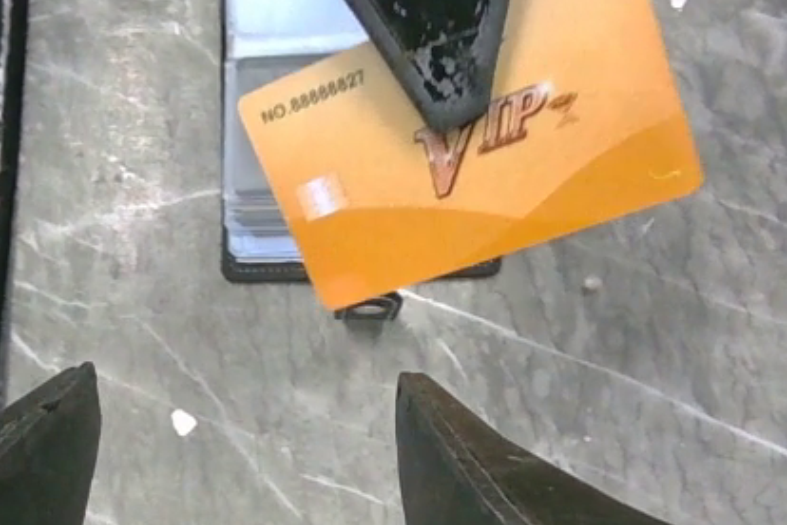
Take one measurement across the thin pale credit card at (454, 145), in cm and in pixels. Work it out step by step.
True span ≈ 8.4 cm
Edge pixels: (285, 217), (667, 56)
Span in the image = √((667 − 285)² + (217 − 56)²) = 415 px
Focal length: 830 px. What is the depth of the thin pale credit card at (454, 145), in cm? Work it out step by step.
Distance from the camera = focal length × true span ÷ span in the image = 830 × 8.4 ÷ 415 = 16.8 cm
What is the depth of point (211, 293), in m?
0.320
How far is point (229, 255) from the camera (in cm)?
31.4
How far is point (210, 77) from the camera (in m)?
0.328
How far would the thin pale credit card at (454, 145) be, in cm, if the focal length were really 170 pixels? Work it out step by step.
Distance from the camera = focal length × true span ÷ span in the image = 170 × 8.4 ÷ 415 = 3.4 cm
